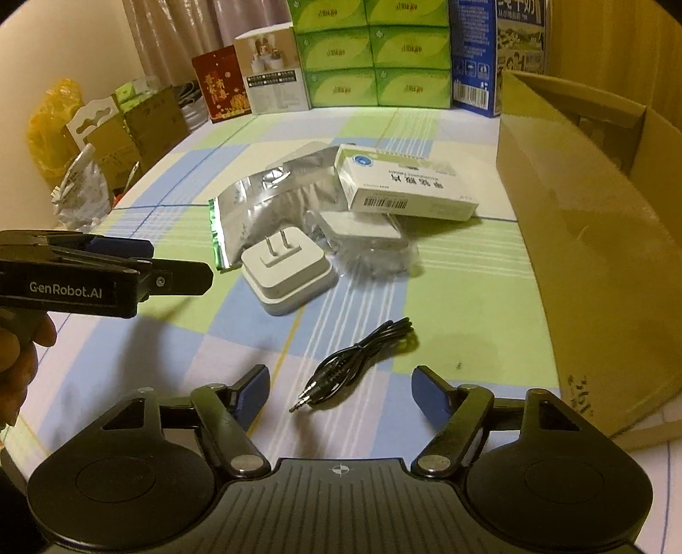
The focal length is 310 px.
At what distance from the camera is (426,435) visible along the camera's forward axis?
0.166m

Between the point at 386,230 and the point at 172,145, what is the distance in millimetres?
1300

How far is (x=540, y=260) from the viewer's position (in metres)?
0.211

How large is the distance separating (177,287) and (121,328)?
164 mm

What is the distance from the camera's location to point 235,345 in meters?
0.226

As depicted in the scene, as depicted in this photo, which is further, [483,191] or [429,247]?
[483,191]

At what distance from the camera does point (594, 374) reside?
0.122 m

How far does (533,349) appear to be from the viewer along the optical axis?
18.8cm

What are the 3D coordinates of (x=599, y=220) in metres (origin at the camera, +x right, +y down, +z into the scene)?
(0.132, -0.037, 0.119)

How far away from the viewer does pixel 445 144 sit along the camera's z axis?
15.03 inches

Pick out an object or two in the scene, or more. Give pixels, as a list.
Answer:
- coiled black audio cable [362, 356]

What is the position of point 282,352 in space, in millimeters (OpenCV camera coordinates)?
(-39, 40, 217)

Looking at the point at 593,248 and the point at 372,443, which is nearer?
the point at 593,248

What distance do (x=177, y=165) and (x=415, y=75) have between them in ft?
1.432

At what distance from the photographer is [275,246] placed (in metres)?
0.248

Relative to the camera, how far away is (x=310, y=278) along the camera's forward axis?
0.773 feet

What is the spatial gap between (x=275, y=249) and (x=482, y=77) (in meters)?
0.451

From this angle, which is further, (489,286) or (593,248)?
(489,286)
